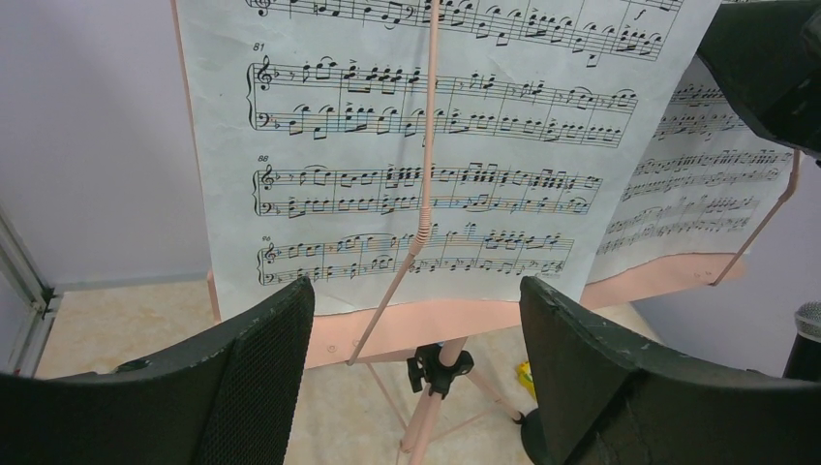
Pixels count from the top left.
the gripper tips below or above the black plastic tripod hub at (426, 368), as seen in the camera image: Above.
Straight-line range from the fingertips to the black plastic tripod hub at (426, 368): 31.2 centimetres.
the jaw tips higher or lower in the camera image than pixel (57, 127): Lower.
